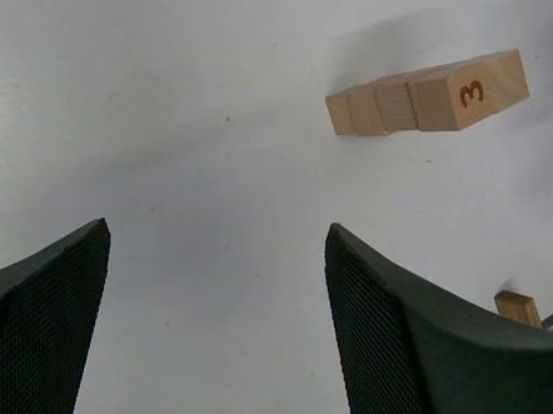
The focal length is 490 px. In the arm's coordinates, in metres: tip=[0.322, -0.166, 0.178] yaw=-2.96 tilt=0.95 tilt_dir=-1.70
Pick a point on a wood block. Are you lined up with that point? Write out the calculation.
Wood block: pixel (514, 305)
Where the gripper would land, going straight down: (118, 198)
Offset right in the picture ≈ 0.343 m
Offset up in the picture ≈ -0.098 m
Picture right, in the arm's axes = (cos(yaw), sin(yaw)) = (cos(-2.96), sin(-2.96)) = (-0.984, -0.181)
Picture up, in the arm's axes = (-sin(yaw), cos(yaw)) = (0.181, -0.984)
Move = offset right · picture right + offset up · picture up = 0.343 · (-0.984, -0.181) + (-0.098) · (0.181, -0.984) = (-0.355, 0.034) m
New position = tip + move = (0.322, -0.166) + (-0.355, 0.034) = (-0.033, -0.132) m
Length of the move = √((-0.355)² + 0.034²) = 0.357 m
Lined up (within 0.02 m)? 0.357 ≥ 0.02, so no
